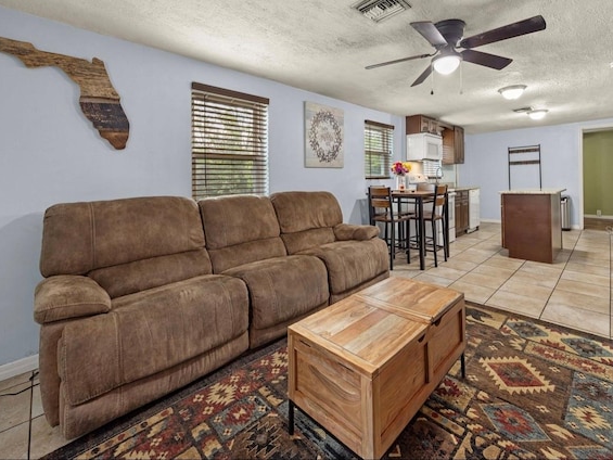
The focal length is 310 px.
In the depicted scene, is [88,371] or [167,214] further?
[167,214]

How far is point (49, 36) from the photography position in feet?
7.00

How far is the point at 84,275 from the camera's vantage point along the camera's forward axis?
1957mm

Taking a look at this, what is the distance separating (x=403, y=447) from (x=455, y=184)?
23.6ft

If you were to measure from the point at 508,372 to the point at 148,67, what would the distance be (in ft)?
11.1

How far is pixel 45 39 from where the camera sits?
2.12 metres

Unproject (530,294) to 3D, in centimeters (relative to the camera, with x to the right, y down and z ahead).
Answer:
(218, 63, 303)

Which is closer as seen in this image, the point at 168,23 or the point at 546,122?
the point at 168,23

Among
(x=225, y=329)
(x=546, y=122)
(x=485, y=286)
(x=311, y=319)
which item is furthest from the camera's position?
(x=546, y=122)

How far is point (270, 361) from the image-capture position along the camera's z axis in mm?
2030

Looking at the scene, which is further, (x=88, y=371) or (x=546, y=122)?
(x=546, y=122)

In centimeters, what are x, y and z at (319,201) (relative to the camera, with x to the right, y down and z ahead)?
(15, -32, 352)

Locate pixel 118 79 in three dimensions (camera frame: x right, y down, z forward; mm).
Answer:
(-1445, -1159, 2422)

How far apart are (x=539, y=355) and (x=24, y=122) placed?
3.67 metres

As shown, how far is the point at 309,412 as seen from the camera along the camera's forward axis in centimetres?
135

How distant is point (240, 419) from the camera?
1.53 metres

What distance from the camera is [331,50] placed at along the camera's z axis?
9.03 feet

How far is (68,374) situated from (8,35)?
215 cm

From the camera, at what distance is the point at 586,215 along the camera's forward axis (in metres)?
7.96

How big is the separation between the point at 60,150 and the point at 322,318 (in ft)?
7.05

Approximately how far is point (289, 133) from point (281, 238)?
53.9 inches

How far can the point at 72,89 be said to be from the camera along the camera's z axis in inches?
87.2

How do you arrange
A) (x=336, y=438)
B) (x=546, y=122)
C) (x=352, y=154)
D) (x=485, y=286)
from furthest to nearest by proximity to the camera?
(x=546, y=122) → (x=352, y=154) → (x=485, y=286) → (x=336, y=438)
